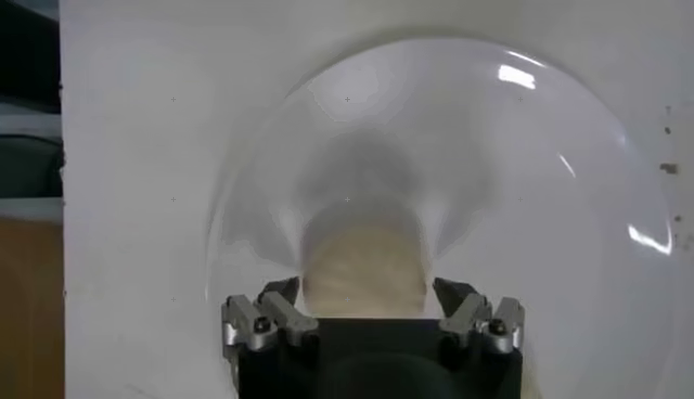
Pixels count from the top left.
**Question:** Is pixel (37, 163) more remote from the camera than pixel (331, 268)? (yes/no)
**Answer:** Yes

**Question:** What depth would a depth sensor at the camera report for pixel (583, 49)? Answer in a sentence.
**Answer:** Pixel (583, 49) lies at roughly 26.7 centimeters from the camera.

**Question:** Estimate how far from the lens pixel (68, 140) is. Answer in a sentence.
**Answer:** The camera's distance to pixel (68, 140) comes out to 23.8 centimeters.

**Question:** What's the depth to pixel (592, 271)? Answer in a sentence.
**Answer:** As far as I can tell, pixel (592, 271) is 25.5 centimeters from the camera.

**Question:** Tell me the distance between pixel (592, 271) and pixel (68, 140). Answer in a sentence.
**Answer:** The segment joining pixel (592, 271) and pixel (68, 140) has a length of 37.8 centimeters.

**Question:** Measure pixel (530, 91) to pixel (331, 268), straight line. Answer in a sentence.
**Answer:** As the crow flies, pixel (530, 91) to pixel (331, 268) is 18.4 centimeters.

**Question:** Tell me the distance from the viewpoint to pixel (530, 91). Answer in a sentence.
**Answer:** Pixel (530, 91) is at a depth of 23.8 centimeters.

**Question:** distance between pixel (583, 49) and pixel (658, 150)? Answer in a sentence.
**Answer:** The straight-line distance between pixel (583, 49) and pixel (658, 150) is 9.7 centimeters.

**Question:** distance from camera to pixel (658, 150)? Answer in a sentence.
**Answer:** From the lens, pixel (658, 150) is about 27.0 centimeters away.

